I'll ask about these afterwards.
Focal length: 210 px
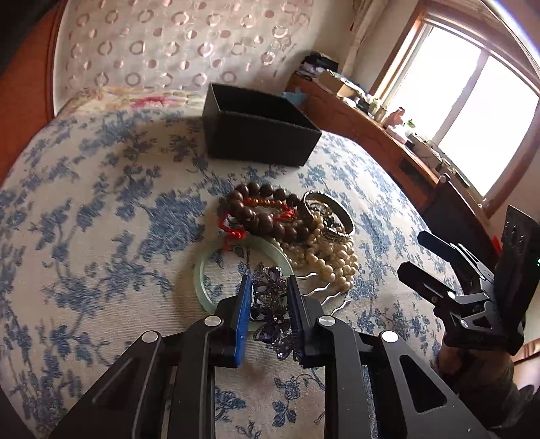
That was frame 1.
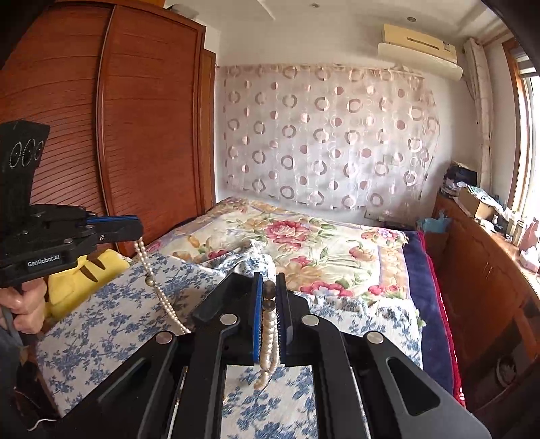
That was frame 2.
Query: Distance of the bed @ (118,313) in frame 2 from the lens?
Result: 318 millimetres.
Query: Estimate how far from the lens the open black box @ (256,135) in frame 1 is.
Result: 205 millimetres.
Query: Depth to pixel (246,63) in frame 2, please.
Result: 1718 millimetres.
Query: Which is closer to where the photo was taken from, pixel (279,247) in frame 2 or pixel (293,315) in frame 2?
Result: Pixel (293,315) in frame 2.
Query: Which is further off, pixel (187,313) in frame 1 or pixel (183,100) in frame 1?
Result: Pixel (183,100) in frame 1.
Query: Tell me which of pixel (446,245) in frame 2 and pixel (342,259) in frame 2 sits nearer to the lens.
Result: Pixel (342,259) in frame 2.
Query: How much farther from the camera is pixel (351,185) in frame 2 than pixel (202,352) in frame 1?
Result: 1858 millimetres.
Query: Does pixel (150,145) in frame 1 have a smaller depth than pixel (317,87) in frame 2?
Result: Yes.
